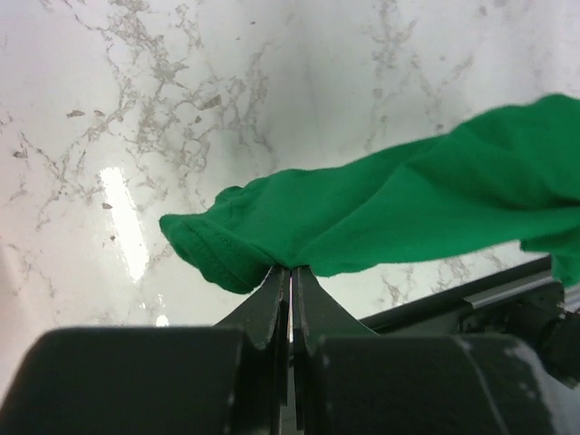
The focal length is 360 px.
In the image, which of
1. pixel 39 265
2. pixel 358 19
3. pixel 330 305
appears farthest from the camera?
pixel 358 19

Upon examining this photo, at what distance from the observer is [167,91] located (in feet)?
1.15

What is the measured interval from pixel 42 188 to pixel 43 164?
2.3cm

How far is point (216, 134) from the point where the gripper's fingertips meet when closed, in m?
0.26

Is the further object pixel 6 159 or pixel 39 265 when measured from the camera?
pixel 39 265

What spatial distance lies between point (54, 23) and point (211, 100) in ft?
0.49

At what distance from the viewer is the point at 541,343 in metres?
0.48

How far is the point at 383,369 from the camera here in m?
0.03

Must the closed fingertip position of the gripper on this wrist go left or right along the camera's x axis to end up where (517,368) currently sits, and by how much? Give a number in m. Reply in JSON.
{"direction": "right", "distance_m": 0.021}

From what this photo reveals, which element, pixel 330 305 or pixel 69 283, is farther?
pixel 69 283

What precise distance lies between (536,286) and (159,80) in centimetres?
59.8

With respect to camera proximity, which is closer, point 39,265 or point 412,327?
point 39,265

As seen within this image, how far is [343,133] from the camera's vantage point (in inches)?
16.27

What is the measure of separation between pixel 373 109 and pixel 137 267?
321 mm

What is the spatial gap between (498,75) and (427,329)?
358 mm

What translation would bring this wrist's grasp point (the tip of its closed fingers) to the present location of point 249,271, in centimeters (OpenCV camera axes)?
(-1.8, 0.3, 0.0)

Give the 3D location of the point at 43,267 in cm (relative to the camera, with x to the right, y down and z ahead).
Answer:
(-25.1, 4.9, 35.1)

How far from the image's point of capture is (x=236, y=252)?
0.15 metres

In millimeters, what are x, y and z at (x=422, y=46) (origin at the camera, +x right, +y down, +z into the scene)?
(152, -206, 420)

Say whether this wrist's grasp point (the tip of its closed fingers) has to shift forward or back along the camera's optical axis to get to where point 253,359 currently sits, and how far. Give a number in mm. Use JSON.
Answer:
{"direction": "back", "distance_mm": 106}

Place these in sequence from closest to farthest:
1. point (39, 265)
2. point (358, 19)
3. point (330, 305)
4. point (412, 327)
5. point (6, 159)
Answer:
point (330, 305) → point (6, 159) → point (39, 265) → point (358, 19) → point (412, 327)

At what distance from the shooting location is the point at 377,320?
1.588 ft

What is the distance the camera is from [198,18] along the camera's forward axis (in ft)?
1.13

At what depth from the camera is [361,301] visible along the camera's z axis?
0.47 metres

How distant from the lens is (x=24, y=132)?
0.32m

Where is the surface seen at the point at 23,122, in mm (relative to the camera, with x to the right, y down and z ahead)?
(-250, -88, 322)

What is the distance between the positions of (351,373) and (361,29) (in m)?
0.43
